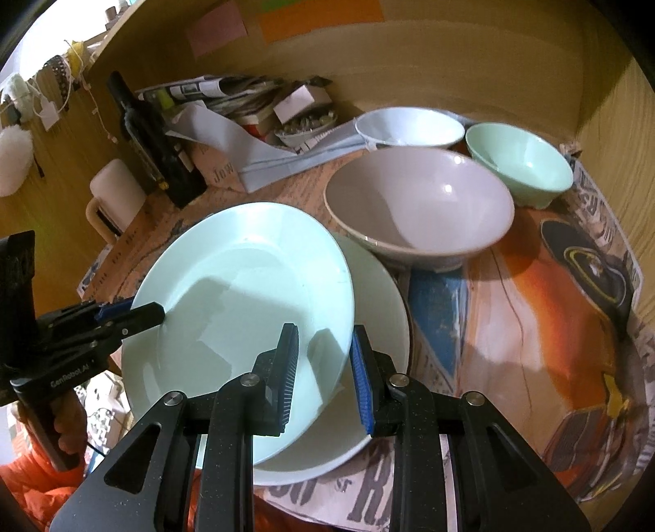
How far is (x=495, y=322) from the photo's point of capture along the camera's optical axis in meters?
0.15

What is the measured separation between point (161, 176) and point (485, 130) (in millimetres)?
480

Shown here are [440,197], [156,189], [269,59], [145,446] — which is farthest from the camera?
[156,189]

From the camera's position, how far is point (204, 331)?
159mm

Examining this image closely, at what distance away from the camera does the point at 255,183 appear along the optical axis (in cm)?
34.4

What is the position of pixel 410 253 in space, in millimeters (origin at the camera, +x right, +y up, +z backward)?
(53, 11, -141)

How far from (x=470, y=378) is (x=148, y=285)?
0.25m

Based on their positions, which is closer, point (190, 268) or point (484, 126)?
point (190, 268)

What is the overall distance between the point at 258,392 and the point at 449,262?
13.3cm

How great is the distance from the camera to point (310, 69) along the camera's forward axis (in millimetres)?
324

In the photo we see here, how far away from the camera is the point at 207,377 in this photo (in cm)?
14.1

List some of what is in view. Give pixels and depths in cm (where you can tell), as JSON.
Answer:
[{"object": "green bowl", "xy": [520, 164], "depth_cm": 23.4}, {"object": "pale green plate", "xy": [246, 295], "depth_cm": 16.4}, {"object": "white plate", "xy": [381, 327]}, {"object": "grey bowl", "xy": [418, 205], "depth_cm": 23.6}, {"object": "white bowl", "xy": [409, 127], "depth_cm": 31.0}]

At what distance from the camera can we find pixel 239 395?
69 mm

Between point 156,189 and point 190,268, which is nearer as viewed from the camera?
point 190,268

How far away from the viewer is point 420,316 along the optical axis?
17.1 centimetres

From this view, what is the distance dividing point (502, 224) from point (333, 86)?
354 millimetres

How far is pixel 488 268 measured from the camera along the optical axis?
6.98 inches

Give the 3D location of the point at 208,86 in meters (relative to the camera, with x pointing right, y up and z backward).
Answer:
(-0.165, 0.277, -0.277)
